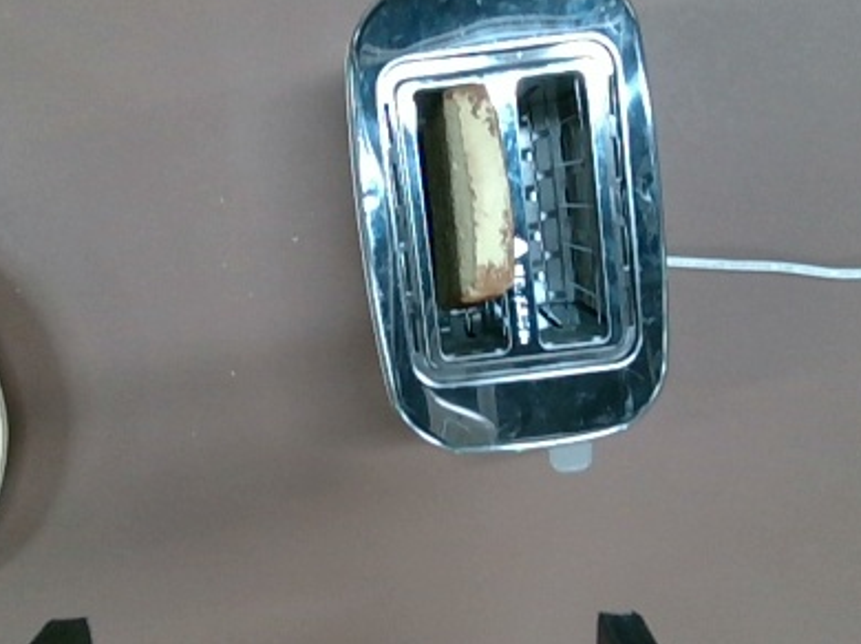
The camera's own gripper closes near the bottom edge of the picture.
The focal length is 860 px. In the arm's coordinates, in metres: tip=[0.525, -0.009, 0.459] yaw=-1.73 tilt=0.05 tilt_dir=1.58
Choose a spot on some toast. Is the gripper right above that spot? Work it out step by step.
Toast: at (473, 195)
Going straight down, the gripper lands at: (403, 366)
Error right in the picture ~ 0.036 m
Error up in the picture ~ 0.088 m
Picture right, in the arm's axes = (cos(yaw), sin(yaw)) = (cos(-1.73), sin(-1.73)) = (-0.159, -0.987)
Picture up, in the arm's axes = (-sin(yaw), cos(yaw)) = (0.987, -0.159)
Move = error right * picture right + error up * picture up = 0.036 * (-0.159, -0.987) + 0.088 * (0.987, -0.159) = (0.081, -0.050) m
Target = tip + move = (0.525, -0.009) + (0.081, -0.050) = (0.606, -0.059) m
Distance to move = sqrt(0.081**2 + (-0.050)**2) = 0.095 m
Lined up (within 0.02 m)? 0.095 >= 0.02, so no
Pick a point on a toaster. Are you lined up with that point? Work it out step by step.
Toaster: at (632, 208)
Going straight down, the gripper lands at: (403, 366)
Error right in the picture ~ 0.118 m
Error up in the picture ~ 0.081 m
Picture right, in the arm's axes = (cos(yaw), sin(yaw)) = (cos(-1.73), sin(-1.73)) = (-0.159, -0.987)
Picture up, in the arm's axes = (-sin(yaw), cos(yaw)) = (0.987, -0.159)
Move = error right * picture right + error up * picture up = 0.118 * (-0.159, -0.987) + 0.081 * (0.987, -0.159) = (0.061, -0.129) m
Target = tip + move = (0.525, -0.009) + (0.061, -0.129) = (0.586, -0.138) m
Distance to move = sqrt(0.061**2 + (-0.129)**2) = 0.143 m
Lined up (within 0.02 m)? 0.143 >= 0.02, so no
